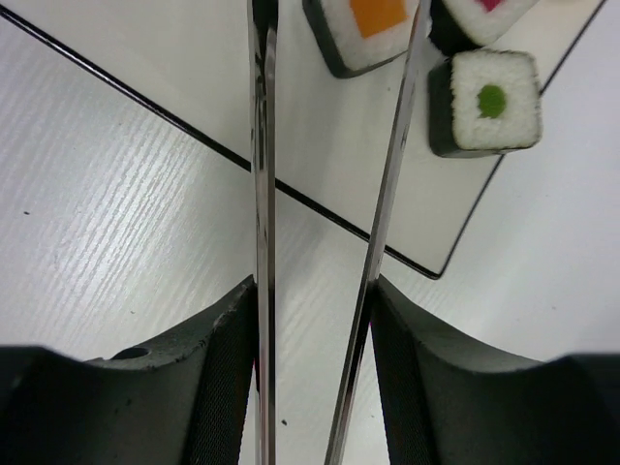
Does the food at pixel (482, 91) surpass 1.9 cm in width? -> Yep
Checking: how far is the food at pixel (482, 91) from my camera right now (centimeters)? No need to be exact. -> I'd estimate 16 cm.
